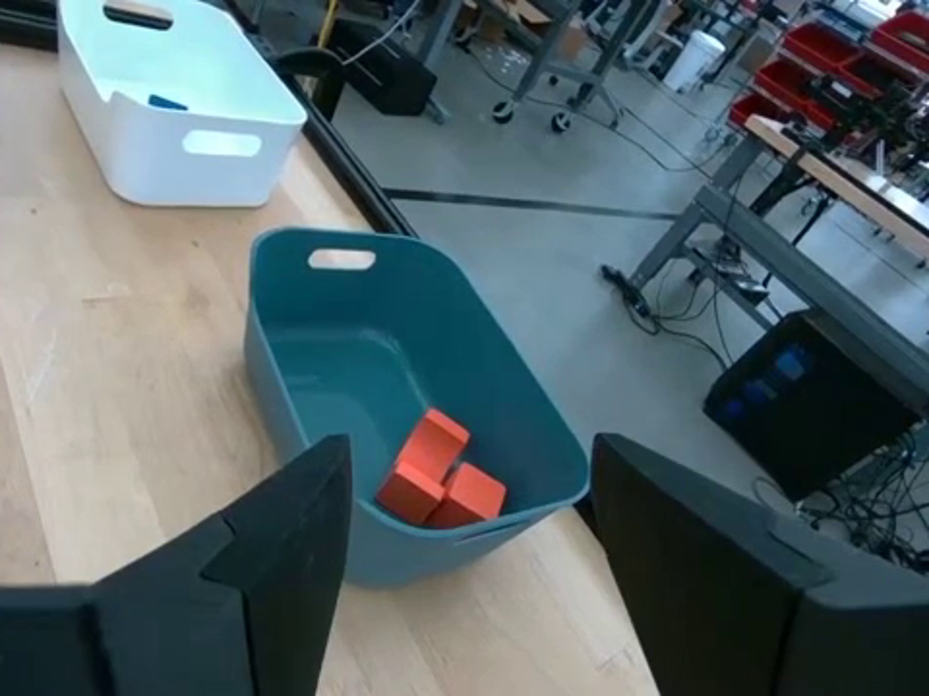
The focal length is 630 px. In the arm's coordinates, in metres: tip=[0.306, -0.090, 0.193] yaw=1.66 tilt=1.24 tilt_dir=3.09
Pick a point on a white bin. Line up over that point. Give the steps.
White bin: at (198, 155)
Where the gripper would land: below the picture
Offset right in the picture ≈ -0.108 m
Offset up in the picture ≈ 0.341 m
Picture right, in the arm's axes = (cos(yaw), sin(yaw)) = (cos(1.66), sin(1.66)) = (-0.089, 0.996)
Picture up, in the arm's axes = (-sin(yaw), cos(yaw)) = (-0.996, -0.089)
Move = offset right × picture right + offset up × picture up = -0.108 × (-0.089, 0.996) + 0.341 × (-0.996, -0.089) = (-0.330, -0.138) m
Goal = tip + move = (0.306, -0.090) + (-0.330, -0.138) = (-0.024, -0.228) m
Distance to move = √((-0.330)² + (-0.138)²) = 0.358 m
Lined up before the move (within 0.02 m)? 0.358 ≥ 0.02, so no
